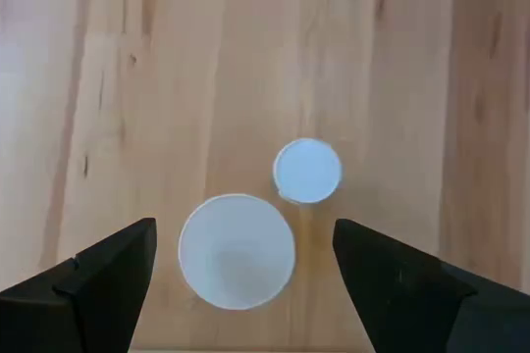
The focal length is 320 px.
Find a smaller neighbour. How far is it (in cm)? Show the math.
Pixel: (308, 171)
Edge pixels: (273, 171), (342, 171)
Size in pixels = 342 − 273 = 69 px
Actual size ≈ 2.7 cm
Distance = focal length × actual size ÷ size in pixels = 320 × 2.7 ÷ 69 = 12.5 cm
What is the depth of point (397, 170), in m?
0.183
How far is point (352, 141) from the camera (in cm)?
18.7
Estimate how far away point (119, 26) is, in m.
0.206
